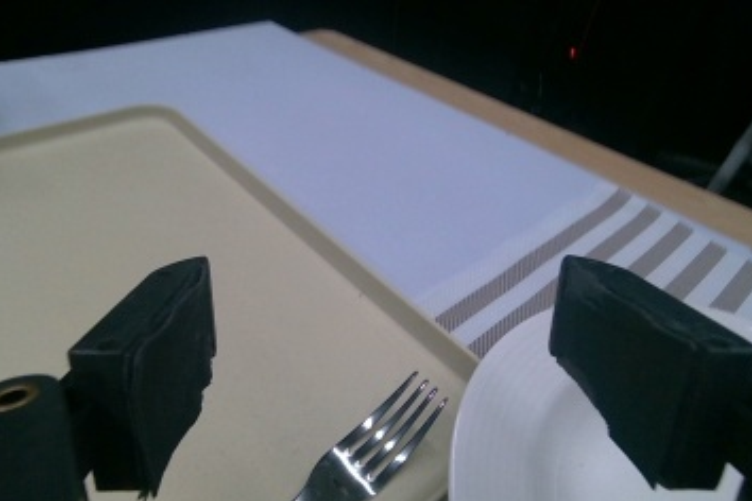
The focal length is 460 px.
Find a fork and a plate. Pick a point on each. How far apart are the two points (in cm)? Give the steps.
Fork: at (353, 472), depth ≈ 18.1 cm
Plate: at (538, 459), depth ≈ 17.0 cm
Gap across the image ≈ 6.9 cm
Depth gap = 18.1 − 17.0 = 1.1 cm
Straight-line distance = √(gap across the image² + depth gap²) = √(6.9² + 1.1²) = 7.0 cm
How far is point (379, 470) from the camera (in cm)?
18.2
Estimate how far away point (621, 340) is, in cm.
7.5
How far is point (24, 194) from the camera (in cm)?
31.0
